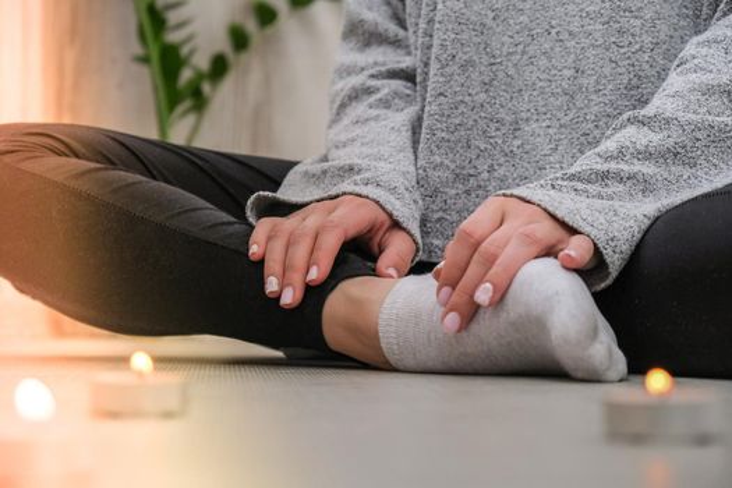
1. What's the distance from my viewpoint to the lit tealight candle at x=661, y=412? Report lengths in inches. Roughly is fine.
The lit tealight candle at x=661, y=412 sits 25 inches from the camera.
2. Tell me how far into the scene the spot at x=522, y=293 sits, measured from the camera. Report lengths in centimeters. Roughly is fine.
From where the picture was taken, the spot at x=522, y=293 is about 94 centimeters away.
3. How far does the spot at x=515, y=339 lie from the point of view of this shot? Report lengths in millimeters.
The distance from the camera to the spot at x=515, y=339 is 959 millimeters.
